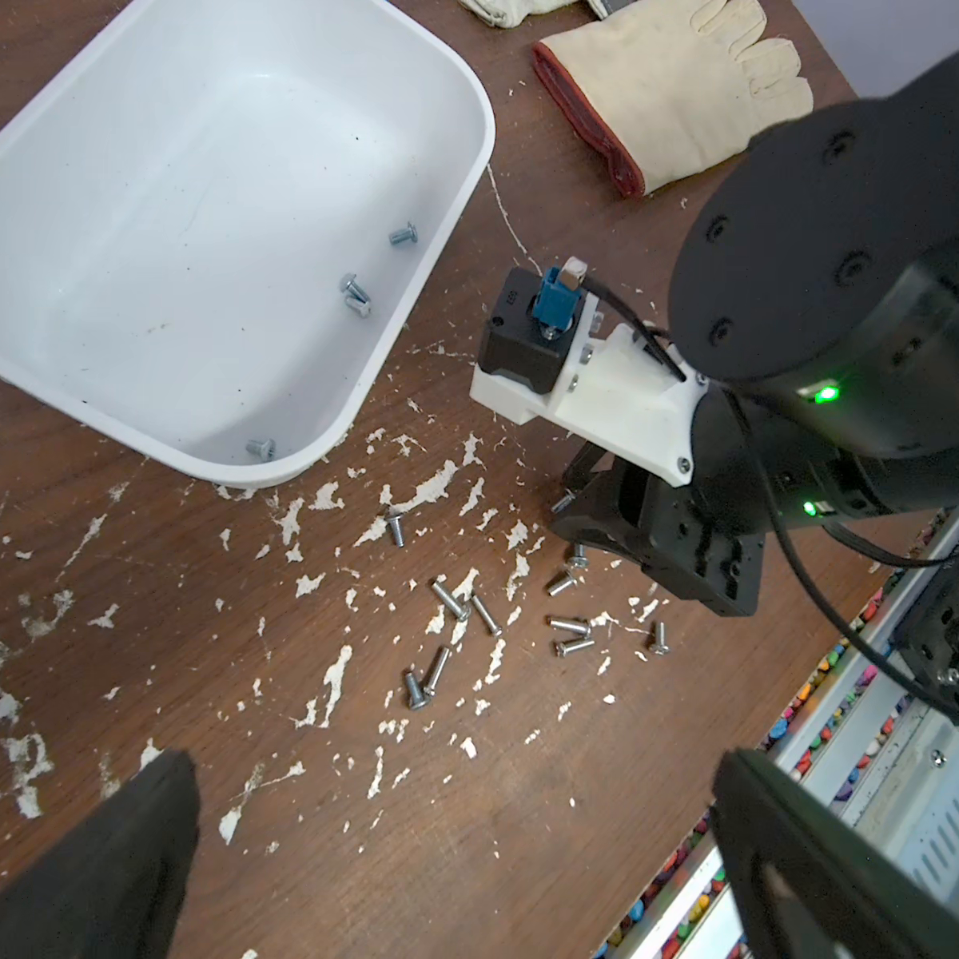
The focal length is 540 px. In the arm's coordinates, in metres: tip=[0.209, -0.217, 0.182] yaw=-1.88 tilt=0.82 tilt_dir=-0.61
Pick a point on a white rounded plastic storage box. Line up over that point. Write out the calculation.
White rounded plastic storage box: pixel (142, 241)
Where the gripper would land: (339, 702)
Error right in the picture ≈ -0.109 m
Error up in the picture ≈ 0.203 m
Picture right, in the arm's axes = (cos(yaw), sin(yaw)) = (cos(-1.88), sin(-1.88)) = (-0.304, -0.953)
Picture up, in the arm's axes = (-sin(yaw), cos(yaw)) = (0.953, -0.304)
Move = error right × picture right + error up × picture up = -0.109 × (-0.304, -0.953) + 0.203 × (0.953, -0.304) = (0.227, 0.042) m
Target = tip + move = (0.209, -0.217) + (0.227, 0.042) = (0.436, -0.175) m
Distance to move = √(0.227² + 0.042²) = 0.231 m
Lined up before moving (within 0.02 m)? 0.231 ≥ 0.02, so no
